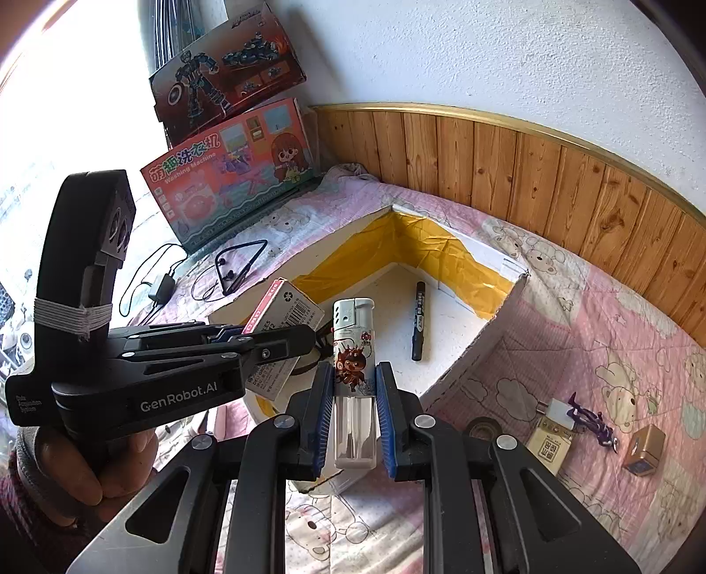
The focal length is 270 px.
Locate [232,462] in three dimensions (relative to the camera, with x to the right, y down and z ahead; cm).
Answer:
(-3.6, 4.8, 6.4)

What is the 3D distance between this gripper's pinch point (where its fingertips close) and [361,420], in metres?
0.024

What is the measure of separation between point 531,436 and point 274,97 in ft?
3.168

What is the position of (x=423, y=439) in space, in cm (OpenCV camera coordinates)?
(2.2, 4.3, 7.4)

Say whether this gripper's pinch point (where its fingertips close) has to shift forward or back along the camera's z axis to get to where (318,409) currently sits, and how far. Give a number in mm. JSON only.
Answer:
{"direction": "back", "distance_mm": 43}

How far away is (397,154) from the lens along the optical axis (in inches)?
23.99

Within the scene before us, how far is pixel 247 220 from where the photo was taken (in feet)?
2.212

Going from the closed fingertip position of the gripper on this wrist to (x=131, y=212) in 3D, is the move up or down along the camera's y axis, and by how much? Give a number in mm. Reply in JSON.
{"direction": "up", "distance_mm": 90}

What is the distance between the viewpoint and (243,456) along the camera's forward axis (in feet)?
0.202

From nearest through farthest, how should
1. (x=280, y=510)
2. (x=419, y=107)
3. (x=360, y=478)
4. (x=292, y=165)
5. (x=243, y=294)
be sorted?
(x=280, y=510) < (x=360, y=478) < (x=243, y=294) < (x=419, y=107) < (x=292, y=165)

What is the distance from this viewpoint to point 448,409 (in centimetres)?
28.7

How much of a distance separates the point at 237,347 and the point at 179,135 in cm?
80.9

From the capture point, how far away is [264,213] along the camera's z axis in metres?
0.686

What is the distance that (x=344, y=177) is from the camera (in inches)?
27.93

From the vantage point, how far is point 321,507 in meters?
0.229

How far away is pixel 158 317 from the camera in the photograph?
481 millimetres

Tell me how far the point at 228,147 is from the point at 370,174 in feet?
1.337

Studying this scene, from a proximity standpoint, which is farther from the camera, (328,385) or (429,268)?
(429,268)

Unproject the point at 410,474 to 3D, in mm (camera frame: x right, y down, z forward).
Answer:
(17, 52, 67)

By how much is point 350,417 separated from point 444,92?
23.34 inches

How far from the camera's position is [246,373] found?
0.397 ft

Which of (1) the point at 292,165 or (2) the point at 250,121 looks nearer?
(2) the point at 250,121

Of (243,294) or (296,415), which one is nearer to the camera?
(296,415)

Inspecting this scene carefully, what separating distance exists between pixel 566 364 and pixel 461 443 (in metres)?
0.342

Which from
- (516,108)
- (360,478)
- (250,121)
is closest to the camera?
(360,478)

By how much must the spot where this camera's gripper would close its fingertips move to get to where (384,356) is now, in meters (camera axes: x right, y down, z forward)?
(0.040, 0.039, 0.222)

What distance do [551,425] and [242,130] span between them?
875mm
